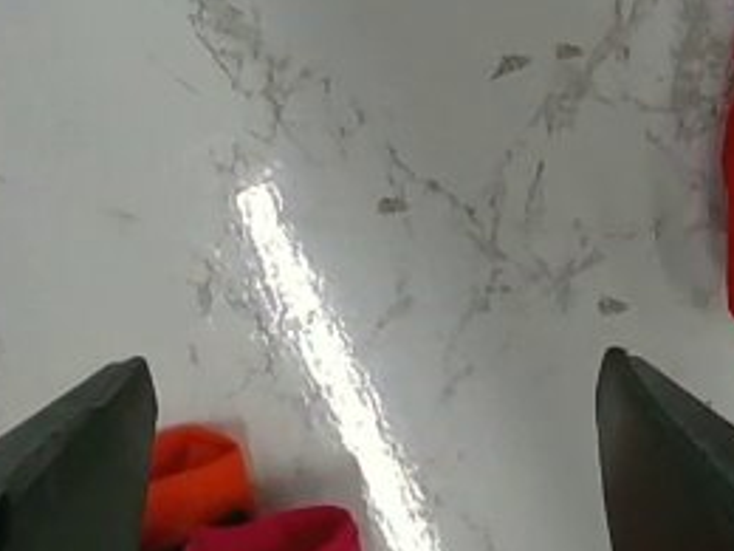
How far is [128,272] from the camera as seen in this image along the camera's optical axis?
38.9 cm

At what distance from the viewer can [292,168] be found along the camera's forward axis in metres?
0.382

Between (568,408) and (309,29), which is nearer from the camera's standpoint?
(309,29)

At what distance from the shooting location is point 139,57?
375 millimetres

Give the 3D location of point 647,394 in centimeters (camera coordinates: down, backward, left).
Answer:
(1.4, -12.8, -3.3)

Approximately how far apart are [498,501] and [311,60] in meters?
0.171

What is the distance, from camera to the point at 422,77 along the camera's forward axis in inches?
14.81

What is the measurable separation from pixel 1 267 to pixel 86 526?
29.0cm

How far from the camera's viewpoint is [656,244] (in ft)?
1.269

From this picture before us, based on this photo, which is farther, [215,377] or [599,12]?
[215,377]

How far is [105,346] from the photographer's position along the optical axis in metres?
0.394

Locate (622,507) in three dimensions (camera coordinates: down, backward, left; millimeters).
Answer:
(29, -138, -32)

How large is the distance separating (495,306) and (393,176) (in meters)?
0.058

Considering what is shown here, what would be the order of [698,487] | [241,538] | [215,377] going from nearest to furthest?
1. [698,487]
2. [241,538]
3. [215,377]

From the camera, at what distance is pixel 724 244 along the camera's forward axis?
387mm

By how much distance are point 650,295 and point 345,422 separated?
0.117 meters

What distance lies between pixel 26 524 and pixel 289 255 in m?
0.291

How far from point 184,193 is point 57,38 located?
0.067 metres

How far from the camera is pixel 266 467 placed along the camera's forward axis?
403 millimetres

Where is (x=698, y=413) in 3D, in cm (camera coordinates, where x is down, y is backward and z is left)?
(1.6, -12.4, -3.7)

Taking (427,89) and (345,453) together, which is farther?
(345,453)

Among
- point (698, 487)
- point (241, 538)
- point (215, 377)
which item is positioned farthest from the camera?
point (215, 377)

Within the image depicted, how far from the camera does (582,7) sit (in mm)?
372
